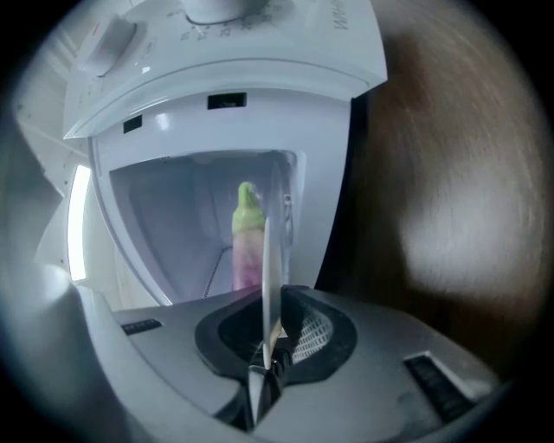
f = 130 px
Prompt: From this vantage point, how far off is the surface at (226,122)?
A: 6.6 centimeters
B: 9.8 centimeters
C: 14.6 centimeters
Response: A

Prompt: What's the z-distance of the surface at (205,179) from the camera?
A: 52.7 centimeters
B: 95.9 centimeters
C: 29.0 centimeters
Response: C

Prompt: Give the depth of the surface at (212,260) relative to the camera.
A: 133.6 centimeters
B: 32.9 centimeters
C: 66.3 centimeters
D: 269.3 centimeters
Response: B

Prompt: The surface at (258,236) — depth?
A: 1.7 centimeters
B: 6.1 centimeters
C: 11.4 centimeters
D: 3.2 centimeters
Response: C

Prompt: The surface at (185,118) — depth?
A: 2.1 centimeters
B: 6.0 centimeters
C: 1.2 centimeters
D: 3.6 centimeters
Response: B

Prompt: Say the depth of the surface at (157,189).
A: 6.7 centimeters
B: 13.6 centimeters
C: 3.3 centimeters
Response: B

